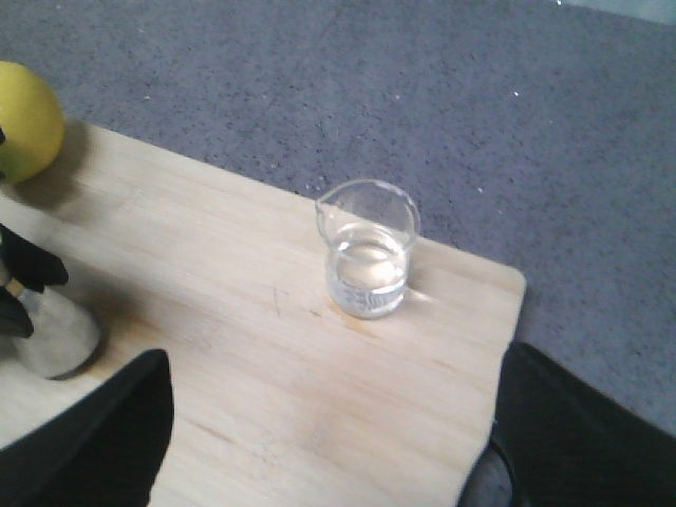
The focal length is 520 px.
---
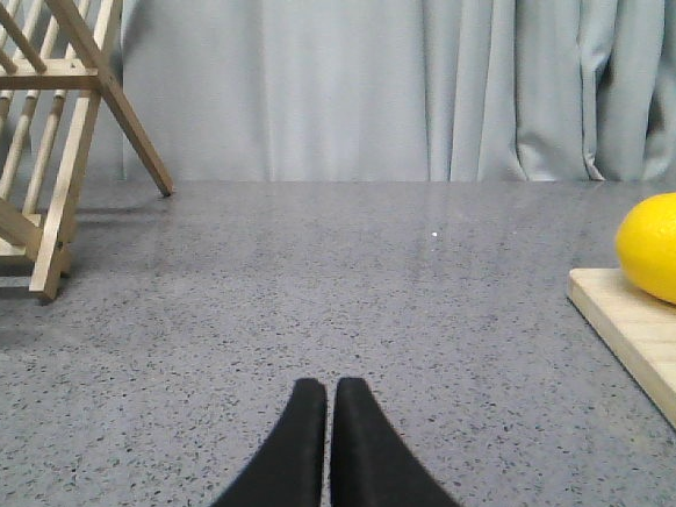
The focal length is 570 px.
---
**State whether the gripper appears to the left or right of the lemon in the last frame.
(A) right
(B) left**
B

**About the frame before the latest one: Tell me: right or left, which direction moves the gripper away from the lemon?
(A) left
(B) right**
B

